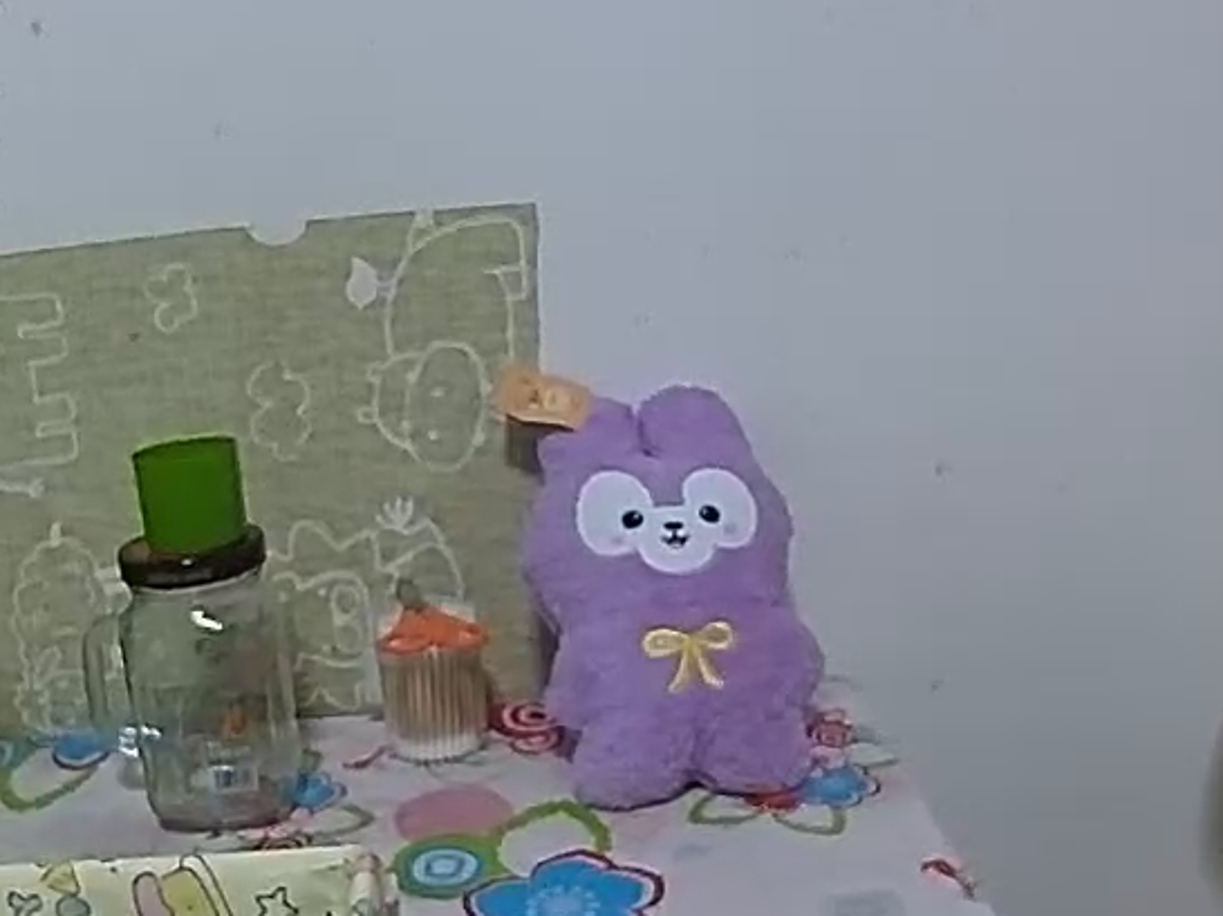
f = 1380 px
Prompt: Which horizontal direction does the purple plush toy take toward the green lid in this image, right or left?
A. left
B. right
Response: A.

Prompt: Can you tell me if the purple plush toy is too wide for a gripper that opens to 170 mm?
A. No
B. Yes
Response: A.

